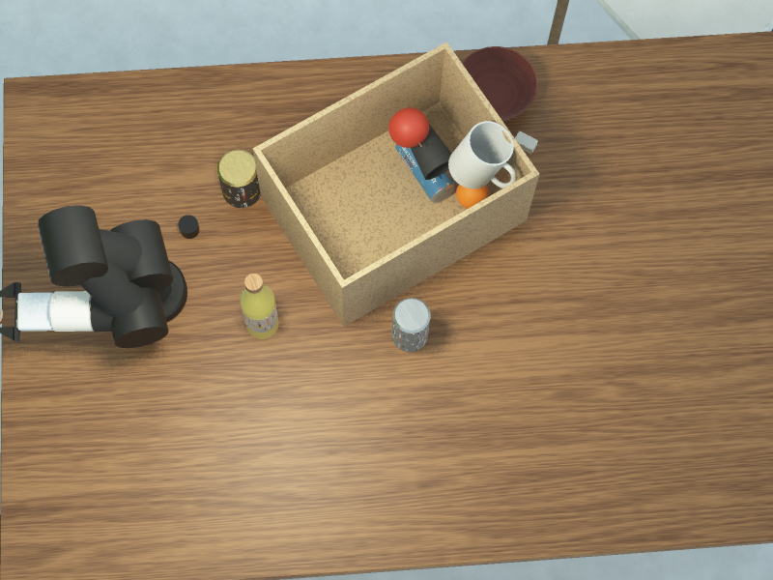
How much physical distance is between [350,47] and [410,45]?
0.519ft

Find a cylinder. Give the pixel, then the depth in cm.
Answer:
(188,226), 274.9 cm

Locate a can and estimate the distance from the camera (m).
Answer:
(239, 178), 2.693 m

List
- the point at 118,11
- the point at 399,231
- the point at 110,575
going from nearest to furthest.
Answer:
1. the point at 110,575
2. the point at 399,231
3. the point at 118,11

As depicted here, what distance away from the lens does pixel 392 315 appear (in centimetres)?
260.6

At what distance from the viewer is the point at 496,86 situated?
287.8 cm

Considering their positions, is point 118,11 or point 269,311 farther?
point 118,11

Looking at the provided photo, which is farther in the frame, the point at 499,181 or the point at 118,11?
the point at 118,11

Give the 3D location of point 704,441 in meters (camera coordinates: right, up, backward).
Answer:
(0.568, -0.270, -2.661)

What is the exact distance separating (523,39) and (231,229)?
1445mm

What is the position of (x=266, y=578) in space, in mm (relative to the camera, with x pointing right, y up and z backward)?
(-208, -498, -2574)

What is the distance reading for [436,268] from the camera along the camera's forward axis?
2.73 meters

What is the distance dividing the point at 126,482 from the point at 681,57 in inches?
52.48

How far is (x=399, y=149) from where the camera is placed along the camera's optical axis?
9.164 ft

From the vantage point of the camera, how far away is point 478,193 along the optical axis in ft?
9.01

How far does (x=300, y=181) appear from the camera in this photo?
2809mm

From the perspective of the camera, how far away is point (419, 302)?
2609 mm

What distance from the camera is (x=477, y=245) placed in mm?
2751

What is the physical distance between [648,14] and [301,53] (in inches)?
37.53
